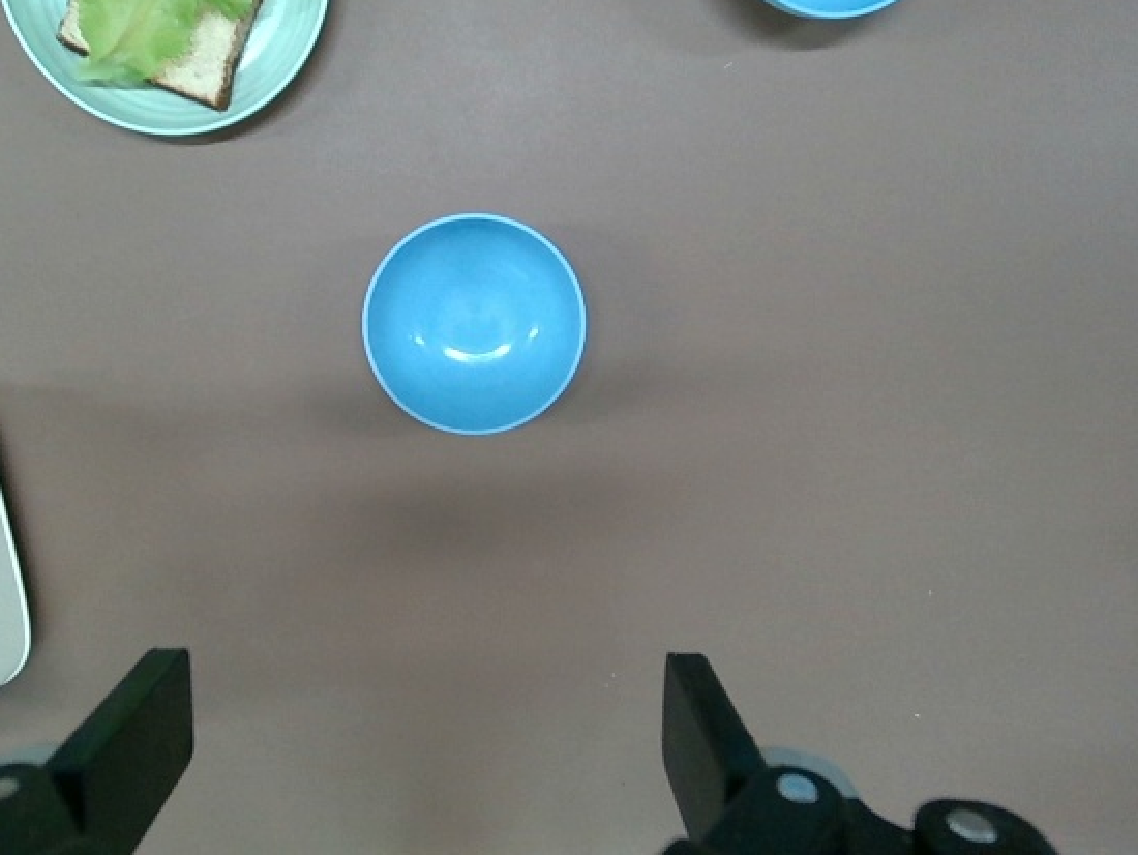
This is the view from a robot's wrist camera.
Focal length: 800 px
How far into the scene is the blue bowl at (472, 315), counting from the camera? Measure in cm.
52 cm

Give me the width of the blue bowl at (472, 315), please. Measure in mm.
135 mm

